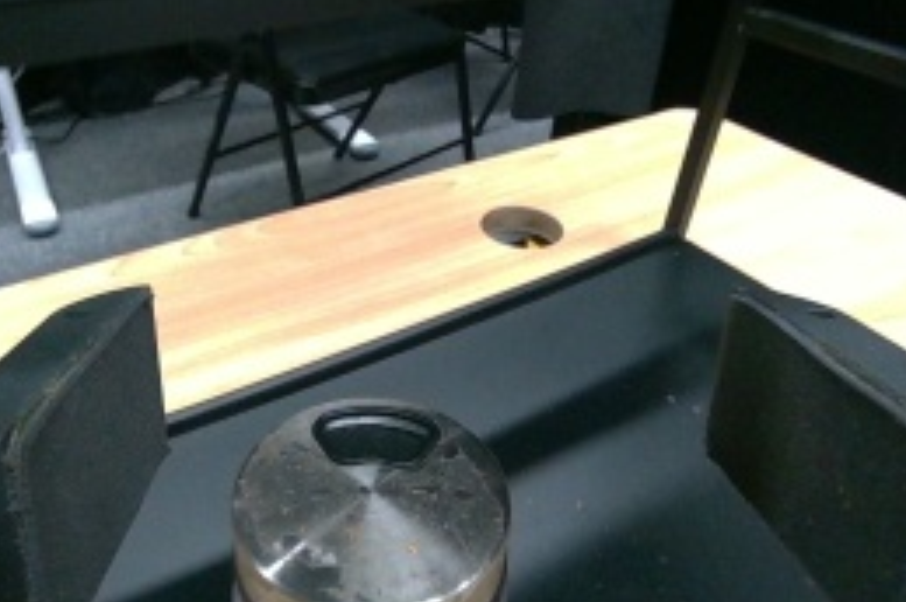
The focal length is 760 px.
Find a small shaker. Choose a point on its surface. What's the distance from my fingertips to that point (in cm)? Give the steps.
Where the fingertips would meet: pixel (445, 342), depth ≈ 11.2 cm
Small shaker: pixel (372, 561), depth ≈ 13.4 cm
Ahead = object depth - fingertip depth = 13.4 - 11.2 = 2.2 cm
Right of the fingertips ≈ -1.1 cm
Down from the fingertips ≈ 3.9 cm
Total distance = √(ahead² + right² + down²) = √(2.2² + (-1.1)² + 3.9²) = 4.6 cm
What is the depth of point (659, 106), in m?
1.463
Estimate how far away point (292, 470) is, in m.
0.150
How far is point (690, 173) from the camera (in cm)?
40.6
